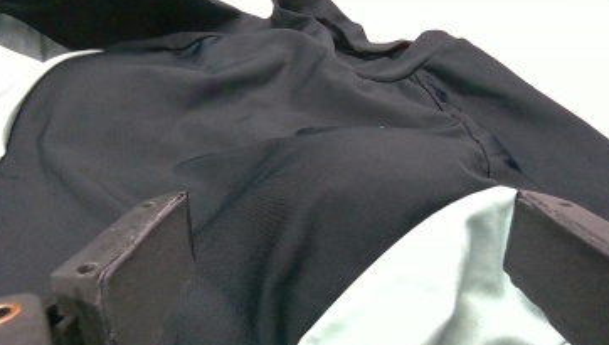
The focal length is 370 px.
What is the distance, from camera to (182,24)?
0.895 feet

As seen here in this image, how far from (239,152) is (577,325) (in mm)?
145

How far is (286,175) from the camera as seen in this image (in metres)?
0.140

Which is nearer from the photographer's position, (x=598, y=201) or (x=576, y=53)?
(x=598, y=201)

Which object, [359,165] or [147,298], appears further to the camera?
[359,165]

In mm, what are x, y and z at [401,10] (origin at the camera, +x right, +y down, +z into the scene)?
(87, -144, 326)

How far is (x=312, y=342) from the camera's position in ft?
0.352

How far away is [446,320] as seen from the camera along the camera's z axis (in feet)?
0.329

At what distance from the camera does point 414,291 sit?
0.105 metres

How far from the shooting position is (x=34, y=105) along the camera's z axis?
20.5 cm

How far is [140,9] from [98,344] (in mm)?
253

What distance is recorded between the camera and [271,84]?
232 mm

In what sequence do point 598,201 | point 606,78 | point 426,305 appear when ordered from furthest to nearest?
point 606,78 > point 598,201 > point 426,305

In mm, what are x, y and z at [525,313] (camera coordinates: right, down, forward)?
(76, 48, 120)

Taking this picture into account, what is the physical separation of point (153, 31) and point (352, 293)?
24.3 centimetres

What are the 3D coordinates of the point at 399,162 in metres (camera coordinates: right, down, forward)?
(0.034, -0.004, 0.130)

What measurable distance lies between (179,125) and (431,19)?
23.1 centimetres

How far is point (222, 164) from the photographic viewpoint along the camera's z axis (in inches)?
7.07

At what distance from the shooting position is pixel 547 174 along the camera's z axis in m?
0.173

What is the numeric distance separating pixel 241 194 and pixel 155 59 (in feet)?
0.462

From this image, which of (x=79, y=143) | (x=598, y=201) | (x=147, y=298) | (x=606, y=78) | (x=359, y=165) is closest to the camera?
(x=147, y=298)

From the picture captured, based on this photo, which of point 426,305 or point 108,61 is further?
point 108,61

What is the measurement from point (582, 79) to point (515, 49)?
0.169 feet
